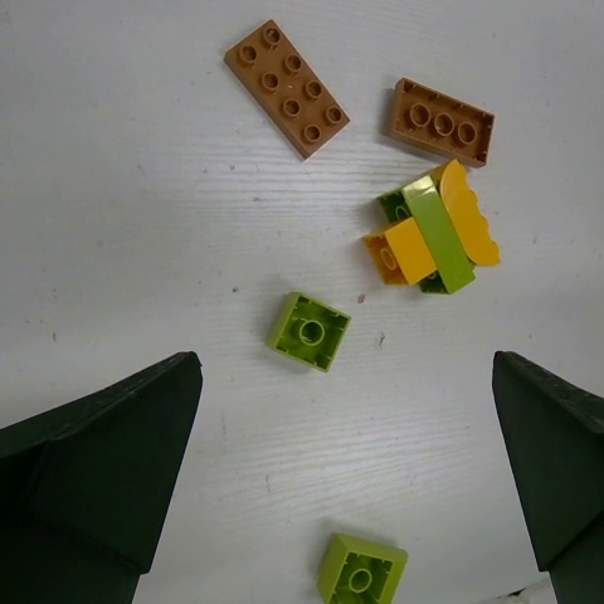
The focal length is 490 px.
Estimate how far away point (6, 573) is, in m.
0.072
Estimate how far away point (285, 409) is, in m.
0.268
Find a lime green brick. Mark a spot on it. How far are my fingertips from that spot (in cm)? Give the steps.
Where the fingertips would meet: pixel (342, 362), depth ≈ 14.9 cm
Lime green brick: pixel (360, 573), depth ≈ 27.2 cm
Ahead = object depth − fingertip depth = 27.2 − 14.9 = 12.3 cm
Right of the fingertips ≈ 0.5 cm
Down from the fingertips ≈ 13.1 cm
Straight-line distance = √(ahead² + right² + down²) = √(12.3² + 0.5² + 13.1²) = 18.0 cm
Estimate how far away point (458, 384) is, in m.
0.308
